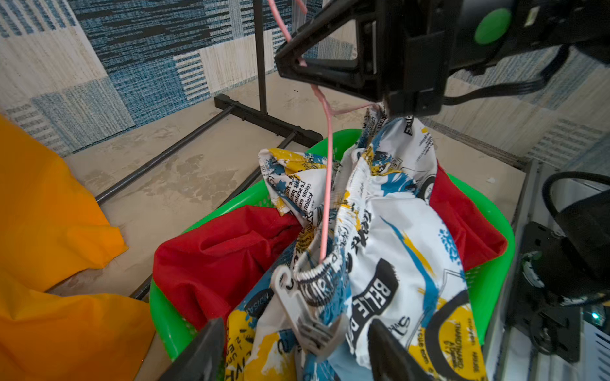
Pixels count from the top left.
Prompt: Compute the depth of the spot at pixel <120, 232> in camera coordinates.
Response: 0.318 m

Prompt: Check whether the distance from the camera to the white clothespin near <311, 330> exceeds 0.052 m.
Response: yes

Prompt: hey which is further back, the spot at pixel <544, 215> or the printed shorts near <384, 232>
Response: the spot at pixel <544, 215>

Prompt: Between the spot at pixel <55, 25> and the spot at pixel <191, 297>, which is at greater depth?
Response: the spot at pixel <55, 25>

